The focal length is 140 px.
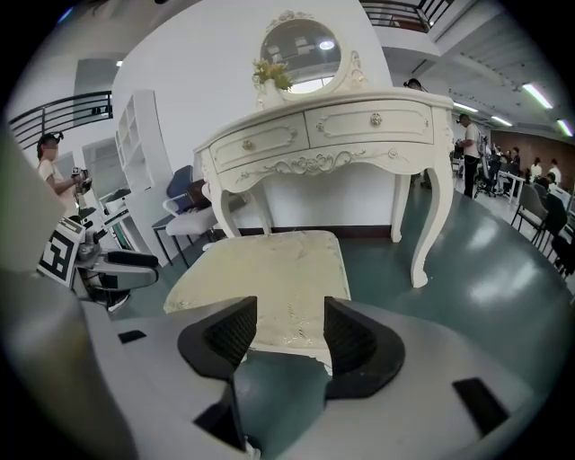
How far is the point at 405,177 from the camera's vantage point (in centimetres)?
55.7

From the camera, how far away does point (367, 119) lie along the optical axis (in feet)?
0.926

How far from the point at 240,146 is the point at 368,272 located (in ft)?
2.819

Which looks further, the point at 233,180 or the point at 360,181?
the point at 360,181

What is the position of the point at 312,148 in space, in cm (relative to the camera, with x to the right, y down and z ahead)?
(8.4, -26.4, 38.5)

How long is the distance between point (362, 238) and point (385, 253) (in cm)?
20.4

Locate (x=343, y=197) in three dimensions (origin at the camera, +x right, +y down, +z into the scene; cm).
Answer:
(37.6, -22.6, 82.6)

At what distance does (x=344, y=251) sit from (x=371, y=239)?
9.00 inches

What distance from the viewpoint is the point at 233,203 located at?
34.31 inches

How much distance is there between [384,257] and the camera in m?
0.722

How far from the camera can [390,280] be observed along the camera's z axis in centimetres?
59.2

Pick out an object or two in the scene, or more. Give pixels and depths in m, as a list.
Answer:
- white dressing table (332,135): 0.341 m

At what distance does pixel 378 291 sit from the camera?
572mm

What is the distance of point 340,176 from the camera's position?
0.766 metres

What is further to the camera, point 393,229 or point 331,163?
point 393,229

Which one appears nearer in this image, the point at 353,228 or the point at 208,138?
the point at 208,138

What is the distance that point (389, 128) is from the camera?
0.269m

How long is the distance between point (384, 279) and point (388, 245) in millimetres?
284
